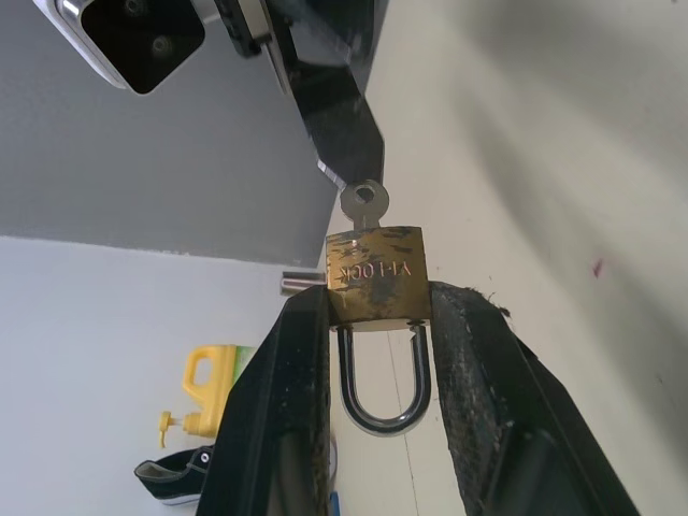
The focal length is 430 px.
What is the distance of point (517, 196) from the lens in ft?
0.722

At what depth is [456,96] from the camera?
0.974 feet

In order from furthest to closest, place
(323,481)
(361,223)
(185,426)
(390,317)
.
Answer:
(185,426) → (361,223) → (390,317) → (323,481)

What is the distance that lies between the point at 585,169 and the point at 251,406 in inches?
6.72

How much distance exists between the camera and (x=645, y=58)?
0.150 m

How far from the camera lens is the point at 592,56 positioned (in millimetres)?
175

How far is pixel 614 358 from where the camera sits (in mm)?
152

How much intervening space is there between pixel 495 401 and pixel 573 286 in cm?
13.6

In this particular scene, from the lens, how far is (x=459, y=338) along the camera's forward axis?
0.078m

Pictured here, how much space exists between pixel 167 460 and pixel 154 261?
15.31 inches

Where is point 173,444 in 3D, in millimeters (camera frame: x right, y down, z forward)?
(-233, 251, 571)

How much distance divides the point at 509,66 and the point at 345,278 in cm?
20.1

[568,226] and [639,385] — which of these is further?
[568,226]

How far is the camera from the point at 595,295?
0.164 metres

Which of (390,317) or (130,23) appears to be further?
(130,23)

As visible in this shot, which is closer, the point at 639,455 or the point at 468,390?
the point at 468,390

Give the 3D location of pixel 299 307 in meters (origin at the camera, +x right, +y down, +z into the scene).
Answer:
(-0.009, 0.009, 0.084)

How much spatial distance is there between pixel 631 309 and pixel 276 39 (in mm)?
158

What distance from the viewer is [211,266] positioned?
796 mm

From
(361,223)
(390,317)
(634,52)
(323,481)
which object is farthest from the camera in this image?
(634,52)

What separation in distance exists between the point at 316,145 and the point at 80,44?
0.085 meters

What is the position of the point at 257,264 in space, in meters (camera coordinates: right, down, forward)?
(-0.168, 0.009, 0.817)

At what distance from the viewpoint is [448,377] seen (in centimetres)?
8.4
